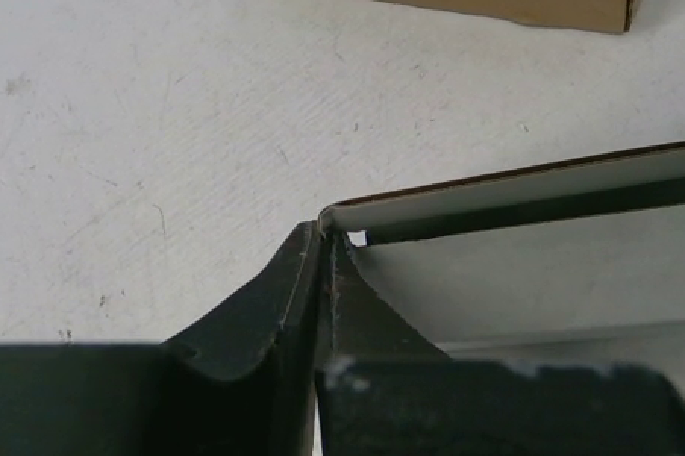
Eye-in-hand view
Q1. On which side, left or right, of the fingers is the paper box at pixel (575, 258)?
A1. The paper box at pixel (575, 258)? right.

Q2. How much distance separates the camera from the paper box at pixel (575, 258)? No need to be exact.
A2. It's roughly 13 centimeters from the lens.

